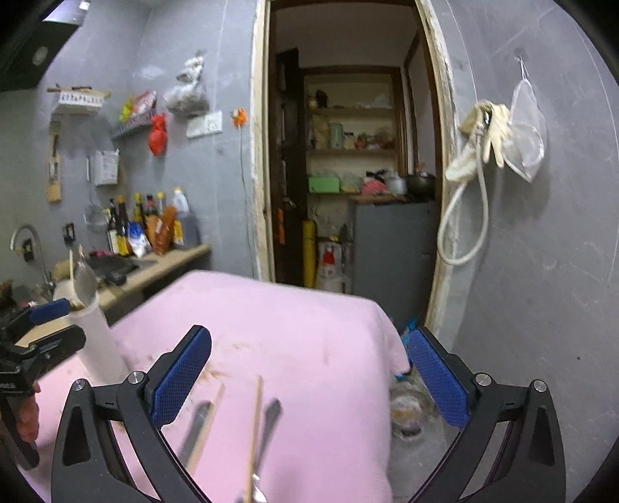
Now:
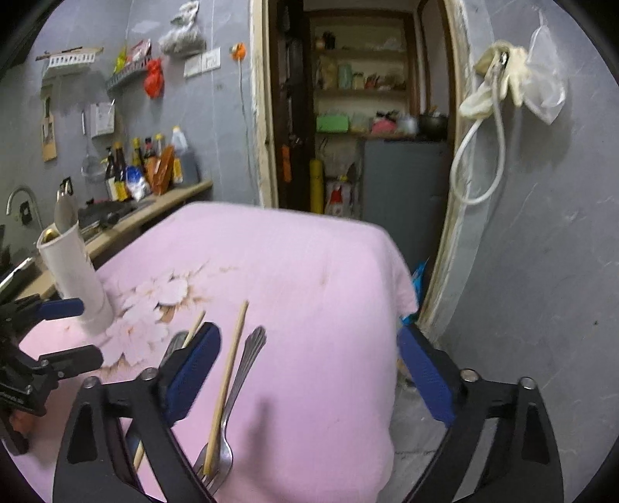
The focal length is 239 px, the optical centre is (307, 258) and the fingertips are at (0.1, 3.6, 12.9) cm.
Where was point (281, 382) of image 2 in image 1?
[299, 445]
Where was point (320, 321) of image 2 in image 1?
[327, 393]
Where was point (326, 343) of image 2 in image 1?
[333, 413]
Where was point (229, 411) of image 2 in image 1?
[259, 468]
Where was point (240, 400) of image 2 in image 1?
[267, 459]
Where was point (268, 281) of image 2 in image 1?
[278, 357]
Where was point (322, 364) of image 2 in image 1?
[331, 430]
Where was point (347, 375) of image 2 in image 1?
[352, 437]
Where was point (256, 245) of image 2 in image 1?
[263, 322]
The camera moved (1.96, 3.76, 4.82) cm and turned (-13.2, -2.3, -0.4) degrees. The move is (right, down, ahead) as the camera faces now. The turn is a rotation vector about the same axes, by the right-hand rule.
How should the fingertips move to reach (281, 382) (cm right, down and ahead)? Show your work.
Match in image 1: (299, 445)
Lens distortion: significant, but it mostly cancels in the depth
With the camera's turn undone = (299, 445) rotated by (13.2, 2.3, 0.4) degrees = (308, 369)
Disparity in x = 308 - 281 = 27 px
Pixels from centre = 308 - 307 = 1 px
Depth = (focal length * move right - pixels from centre * move ahead) / disparity = (239 * 1.96 - 1 * 4.82) / 27 = (468.44 - 4.82) / 27 = 463.62 / 27 = 17.2 cm
Right of the camera ≈ -2.0 cm
Down from the camera ≈ 10.1 cm
From the fingertips = (right, down, depth) - fingertips = (-2.0, 10.1, 17.2) - (0.1, 3.6, 12.9) = (-2.1, 6.5, 4.3) cm
Between the fingers? no
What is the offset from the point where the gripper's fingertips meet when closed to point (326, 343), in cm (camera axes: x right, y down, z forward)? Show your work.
Match in image 1: (333, 413)
Lens distortion: too large to triangulate
Depth by eye ≈ 20.4 cm
Right of the camera ≈ 1.8 cm
Down from the camera ≈ 7.7 cm
From the fingertips = (right, down, depth) - fingertips = (1.8, 7.7, 20.4) - (0.1, 3.6, 12.9) = (1.7, 4.1, 7.5) cm
Between the fingers? no
